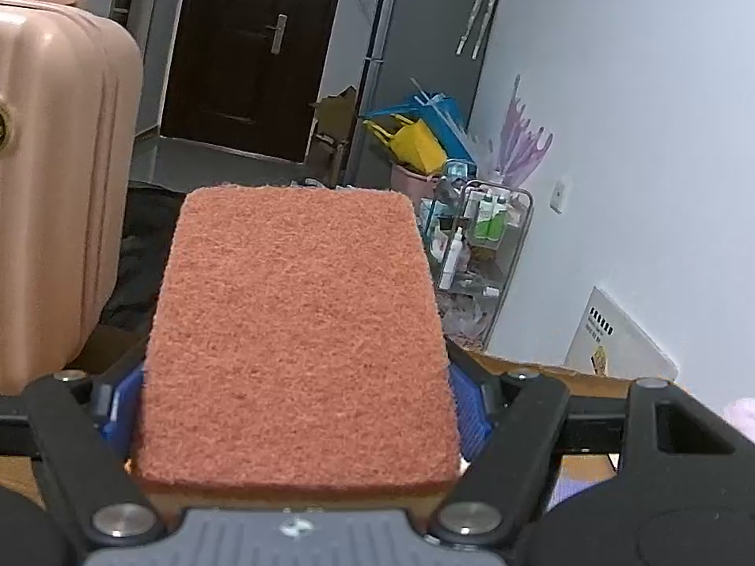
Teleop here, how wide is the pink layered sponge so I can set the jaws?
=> Something like 2.5 inches.
